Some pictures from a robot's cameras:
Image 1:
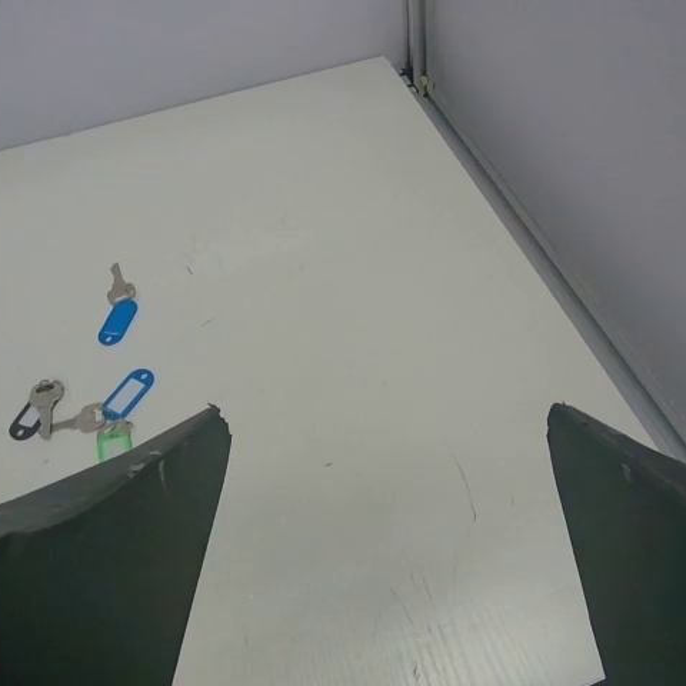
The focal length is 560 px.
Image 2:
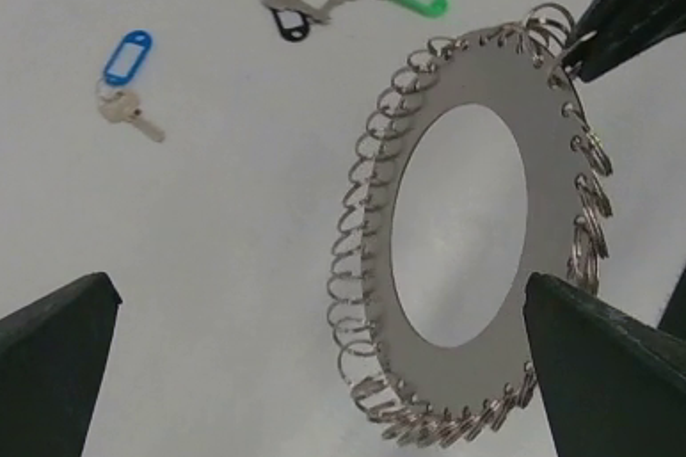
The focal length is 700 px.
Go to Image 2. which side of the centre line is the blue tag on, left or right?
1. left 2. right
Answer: 1
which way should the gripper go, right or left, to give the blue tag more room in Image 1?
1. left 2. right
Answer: 2
